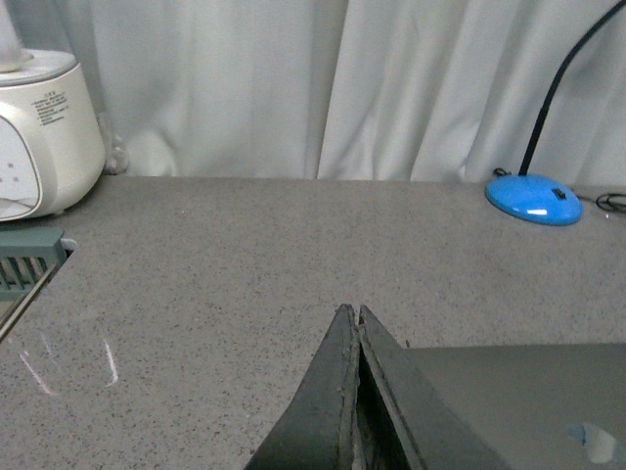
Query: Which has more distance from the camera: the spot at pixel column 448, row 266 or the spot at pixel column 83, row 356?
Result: the spot at pixel column 448, row 266
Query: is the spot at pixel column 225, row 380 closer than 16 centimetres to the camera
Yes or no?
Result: no
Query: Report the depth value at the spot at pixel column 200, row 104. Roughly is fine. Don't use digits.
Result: fifty-seven centimetres
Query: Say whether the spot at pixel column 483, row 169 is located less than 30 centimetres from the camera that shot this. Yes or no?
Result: no
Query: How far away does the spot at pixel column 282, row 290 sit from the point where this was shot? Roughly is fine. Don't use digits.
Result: forty-one centimetres
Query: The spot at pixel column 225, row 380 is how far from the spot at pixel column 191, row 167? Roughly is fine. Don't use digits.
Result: forty-one centimetres
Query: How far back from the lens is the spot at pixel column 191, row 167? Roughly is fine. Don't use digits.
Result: sixty-three centimetres
